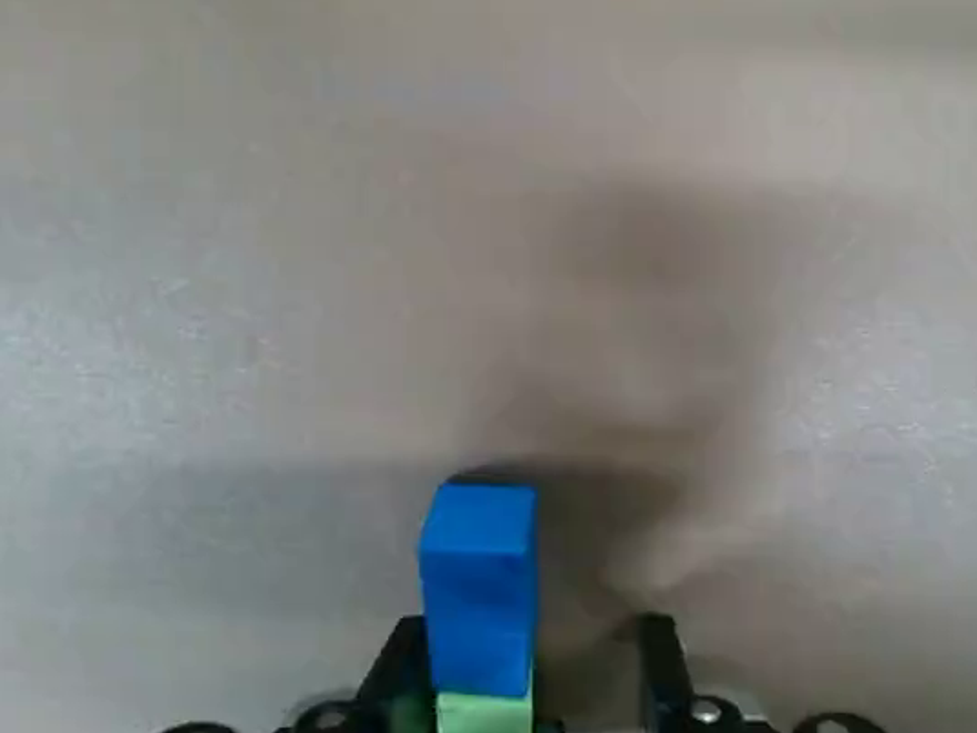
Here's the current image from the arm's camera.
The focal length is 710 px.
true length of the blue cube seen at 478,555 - 3.7 cm.
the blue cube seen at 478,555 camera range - 11.3 cm.
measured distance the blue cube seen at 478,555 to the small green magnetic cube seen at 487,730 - 3.8 cm.
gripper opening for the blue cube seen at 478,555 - 1.9 cm.
